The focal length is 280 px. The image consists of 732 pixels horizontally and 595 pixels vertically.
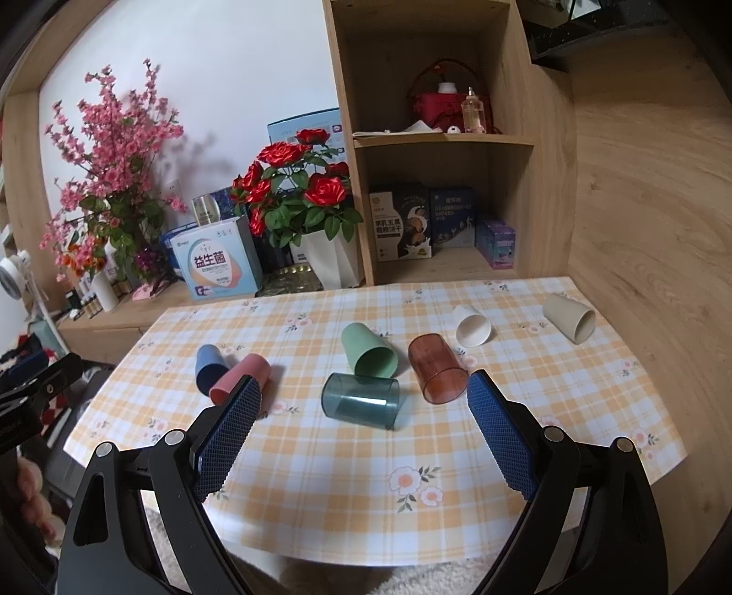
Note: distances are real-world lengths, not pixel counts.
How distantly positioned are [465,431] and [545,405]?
132 millimetres

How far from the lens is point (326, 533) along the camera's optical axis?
0.236 m

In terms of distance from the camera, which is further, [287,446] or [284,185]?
[284,185]

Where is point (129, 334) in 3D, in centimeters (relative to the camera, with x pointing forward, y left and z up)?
(84.6, 92.6, -12.0)

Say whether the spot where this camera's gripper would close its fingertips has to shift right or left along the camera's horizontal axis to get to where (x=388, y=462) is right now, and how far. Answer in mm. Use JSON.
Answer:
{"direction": "right", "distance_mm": 33}

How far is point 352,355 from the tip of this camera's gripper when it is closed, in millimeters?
289

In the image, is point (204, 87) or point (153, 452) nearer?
point (153, 452)

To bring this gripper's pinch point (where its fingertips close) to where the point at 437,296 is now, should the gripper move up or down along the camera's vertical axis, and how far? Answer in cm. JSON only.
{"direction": "up", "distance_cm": 5.4}

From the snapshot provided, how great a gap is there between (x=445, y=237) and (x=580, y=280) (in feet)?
1.503

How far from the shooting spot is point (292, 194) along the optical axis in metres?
0.559

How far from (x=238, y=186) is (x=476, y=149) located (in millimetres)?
741

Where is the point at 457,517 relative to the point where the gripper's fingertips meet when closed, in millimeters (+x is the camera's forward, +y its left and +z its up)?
(103, -105, -198)

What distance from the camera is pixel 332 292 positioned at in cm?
70.0

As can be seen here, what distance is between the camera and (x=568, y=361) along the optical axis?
386mm

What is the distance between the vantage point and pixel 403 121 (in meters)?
0.747

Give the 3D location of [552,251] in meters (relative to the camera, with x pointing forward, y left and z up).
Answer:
(0.593, -0.488, 0.133)

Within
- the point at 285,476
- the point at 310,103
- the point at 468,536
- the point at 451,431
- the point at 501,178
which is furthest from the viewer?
the point at 310,103

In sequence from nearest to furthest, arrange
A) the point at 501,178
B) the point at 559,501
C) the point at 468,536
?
the point at 559,501
the point at 468,536
the point at 501,178

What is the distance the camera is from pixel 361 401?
0.335 meters

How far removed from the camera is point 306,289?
2.615 ft

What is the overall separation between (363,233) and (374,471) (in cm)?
47.9

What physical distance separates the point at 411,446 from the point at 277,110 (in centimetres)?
101.9

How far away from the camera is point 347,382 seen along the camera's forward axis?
359 mm

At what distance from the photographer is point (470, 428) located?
0.332 metres

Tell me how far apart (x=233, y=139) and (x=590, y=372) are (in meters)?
1.219

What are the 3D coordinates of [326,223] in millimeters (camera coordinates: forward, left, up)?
(566, 71, 166)
